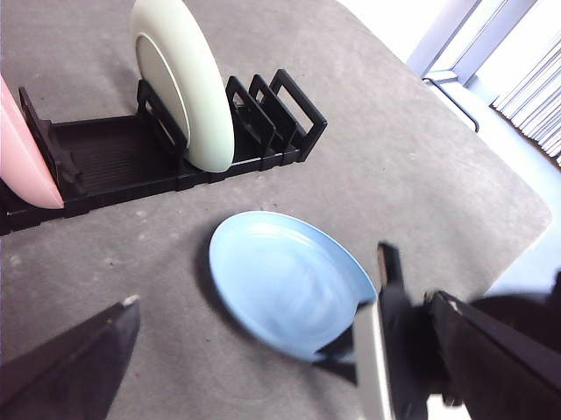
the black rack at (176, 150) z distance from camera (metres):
0.450
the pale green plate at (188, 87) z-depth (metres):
0.351
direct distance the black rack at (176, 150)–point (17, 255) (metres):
0.185
